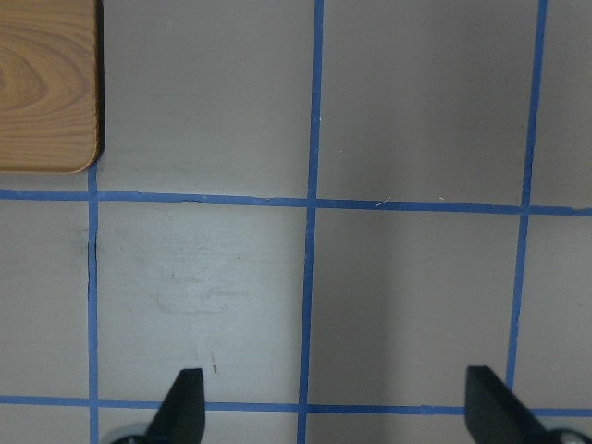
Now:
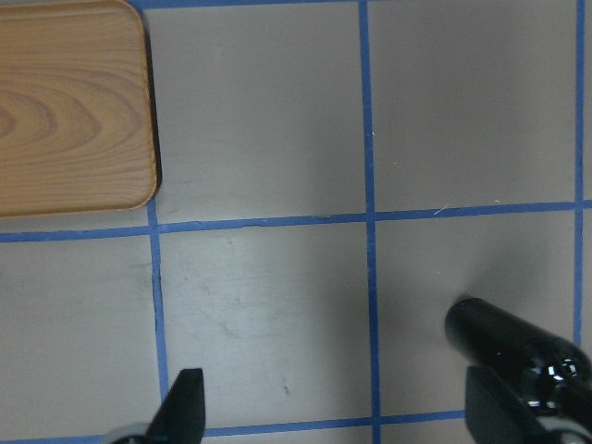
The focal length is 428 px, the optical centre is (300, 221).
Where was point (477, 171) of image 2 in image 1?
[424, 166]
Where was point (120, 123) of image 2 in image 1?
[67, 86]
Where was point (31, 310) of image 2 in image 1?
out of view
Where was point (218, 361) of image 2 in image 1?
[148, 333]
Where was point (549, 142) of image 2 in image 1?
[500, 143]
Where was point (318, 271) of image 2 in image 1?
[255, 253]
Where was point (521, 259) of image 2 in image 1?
[461, 259]
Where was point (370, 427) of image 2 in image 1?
[296, 414]
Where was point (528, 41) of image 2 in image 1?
[487, 38]
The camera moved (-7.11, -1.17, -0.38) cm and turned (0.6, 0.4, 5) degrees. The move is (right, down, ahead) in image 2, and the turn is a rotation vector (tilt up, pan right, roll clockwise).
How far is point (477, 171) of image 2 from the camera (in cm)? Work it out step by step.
In image 1: (424, 166)
Lens distortion: small
Corrected for the turn = (424, 166) rotated by (-0.6, -0.4, -5) degrees = (416, 160)
Disparity in x = 416 - 477 = -61 px
Pixels from centre = 416 - 300 = 116 px
Depth = (focal length · move right - pixels from centre · move ahead) / disparity = (428 · (-7.11) - 116 · (-0.38)) / (-61) = (-3043.08 - (-44.08)) / (-61) = -2999 / (-61) = 49.2 cm
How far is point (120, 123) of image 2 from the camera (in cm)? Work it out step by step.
In image 1: (67, 86)
Lens distortion: small
Corrected for the turn = (67, 86) rotated by (-0.6, -0.4, -5) degrees = (53, 111)
Disparity in x = 53 - 120 = -67 px
Pixels from centre = 53 - 300 = -247 px
Depth = (focal length · move right - pixels from centre · move ahead) / disparity = (428 · (-7.11) - (-247) · (-0.38)) / (-67) = (-3043.08 - 93.86) / (-67) = -3136.94 / (-67) = 46.8 cm
